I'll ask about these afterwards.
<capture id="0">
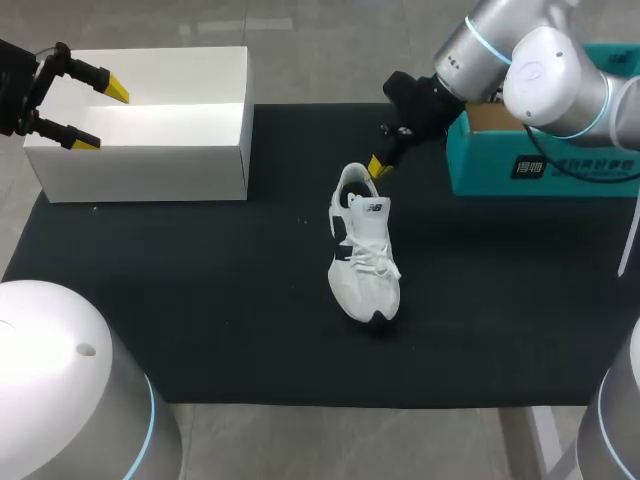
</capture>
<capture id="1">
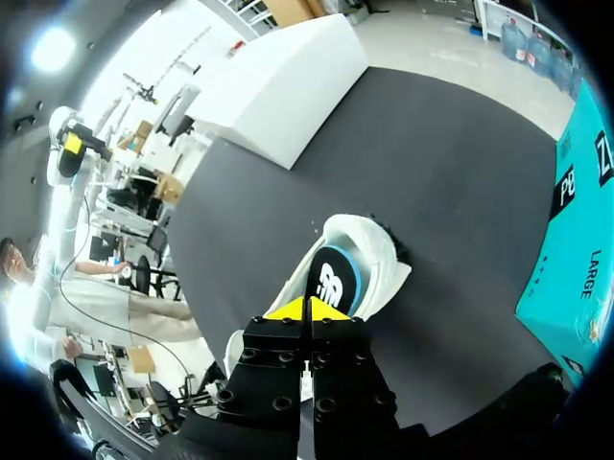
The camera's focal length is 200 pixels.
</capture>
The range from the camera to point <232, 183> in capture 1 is 43.1 cm.
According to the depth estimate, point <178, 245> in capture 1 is 50.8 cm from the camera.
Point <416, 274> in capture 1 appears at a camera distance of 20.5 cm.
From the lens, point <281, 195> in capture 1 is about 34.2 cm away.
